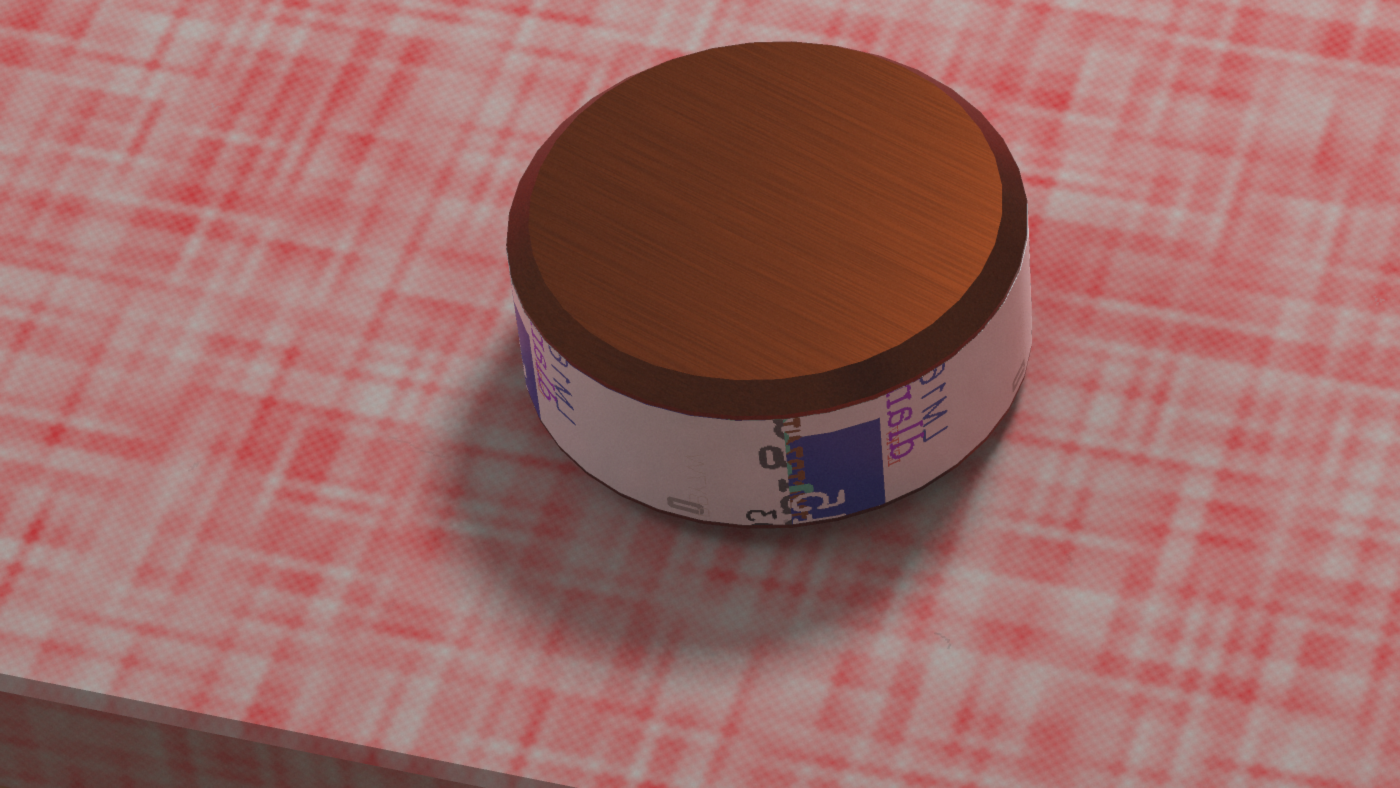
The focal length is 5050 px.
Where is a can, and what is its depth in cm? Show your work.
Location: (772, 284)
Edges: (516, 321), (1029, 248)
Apparent span = sqrt((1029 - 516)**2 + (321 - 248)**2) = 518 px
Physical span ~ 8.3 cm
Depth = focal length * physical span / apparent span = 5050 * 8.3 / 518 = 80.9 cm
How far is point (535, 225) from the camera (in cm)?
81.9
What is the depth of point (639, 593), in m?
0.810
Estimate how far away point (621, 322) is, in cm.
80.3
